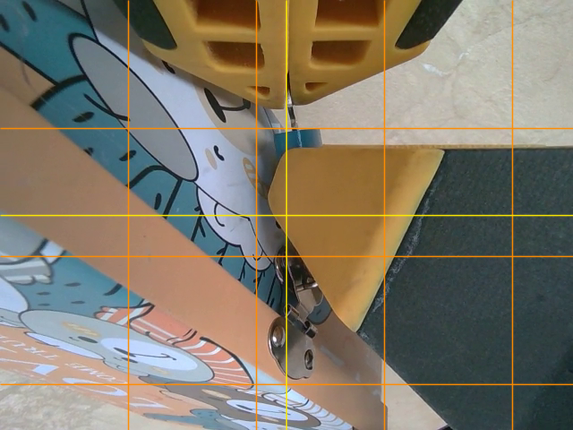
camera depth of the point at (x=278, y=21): 0.057 m
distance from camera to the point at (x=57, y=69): 0.058 m
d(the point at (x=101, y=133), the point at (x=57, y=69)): 0.012 m
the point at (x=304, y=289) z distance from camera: 0.105 m
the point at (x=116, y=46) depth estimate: 0.068 m
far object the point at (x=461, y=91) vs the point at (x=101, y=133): The point at (x=461, y=91)
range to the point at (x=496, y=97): 0.219 m
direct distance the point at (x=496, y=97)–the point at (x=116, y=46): 0.228 m
